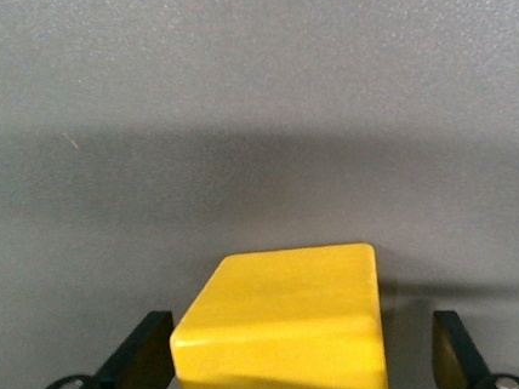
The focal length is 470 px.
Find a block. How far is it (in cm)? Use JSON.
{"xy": [277, 347], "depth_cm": 10.5}
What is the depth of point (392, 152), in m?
0.148
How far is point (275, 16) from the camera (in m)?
0.142
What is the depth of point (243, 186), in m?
0.152
